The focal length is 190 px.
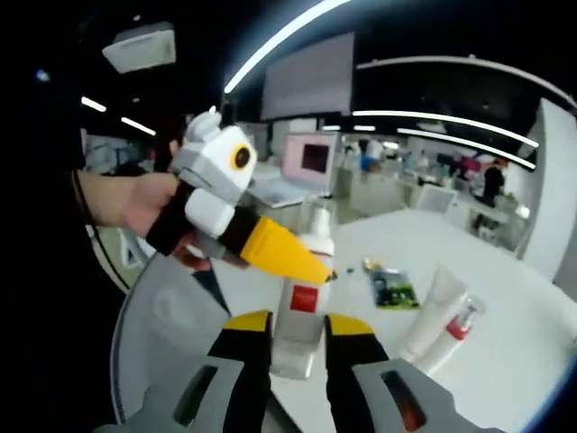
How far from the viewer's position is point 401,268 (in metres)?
0.513

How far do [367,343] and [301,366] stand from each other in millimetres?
44

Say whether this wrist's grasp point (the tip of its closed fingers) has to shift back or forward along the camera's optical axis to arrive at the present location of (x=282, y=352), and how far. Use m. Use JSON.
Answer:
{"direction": "back", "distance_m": 0.035}

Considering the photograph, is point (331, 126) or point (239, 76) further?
point (331, 126)

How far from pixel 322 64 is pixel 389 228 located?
742mm

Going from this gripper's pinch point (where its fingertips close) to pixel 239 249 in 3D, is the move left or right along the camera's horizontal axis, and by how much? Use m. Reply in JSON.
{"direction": "left", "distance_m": 0.044}

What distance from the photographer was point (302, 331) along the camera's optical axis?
9.9 centimetres

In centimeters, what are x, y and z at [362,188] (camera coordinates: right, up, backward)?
(100.3, 57.9, -290.6)

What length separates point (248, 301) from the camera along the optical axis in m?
0.379

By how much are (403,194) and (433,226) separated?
6.145 ft

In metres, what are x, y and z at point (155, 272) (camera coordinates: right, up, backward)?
(-0.191, -0.063, -0.194)

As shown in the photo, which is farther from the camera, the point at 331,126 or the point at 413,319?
the point at 331,126

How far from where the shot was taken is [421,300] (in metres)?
0.377

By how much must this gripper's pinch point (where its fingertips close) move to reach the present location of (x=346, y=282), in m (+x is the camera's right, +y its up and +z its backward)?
(0.105, -0.089, -0.328)

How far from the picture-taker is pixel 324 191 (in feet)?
2.441

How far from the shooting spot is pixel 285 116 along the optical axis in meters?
0.734

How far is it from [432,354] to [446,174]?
16.126 ft

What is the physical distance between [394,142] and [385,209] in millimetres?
2871

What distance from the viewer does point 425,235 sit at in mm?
737

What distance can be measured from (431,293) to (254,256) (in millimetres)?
248

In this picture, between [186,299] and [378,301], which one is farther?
[378,301]

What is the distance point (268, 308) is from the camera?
36.6 cm

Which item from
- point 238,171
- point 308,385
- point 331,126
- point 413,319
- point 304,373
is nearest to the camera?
point 304,373

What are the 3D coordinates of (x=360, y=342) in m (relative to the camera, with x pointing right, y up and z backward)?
(0.028, -0.054, -0.073)

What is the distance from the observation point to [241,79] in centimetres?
285.2

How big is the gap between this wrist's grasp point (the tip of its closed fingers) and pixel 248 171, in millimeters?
139

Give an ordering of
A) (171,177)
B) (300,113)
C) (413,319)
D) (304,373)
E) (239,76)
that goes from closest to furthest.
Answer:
(304,373) → (171,177) → (413,319) → (300,113) → (239,76)
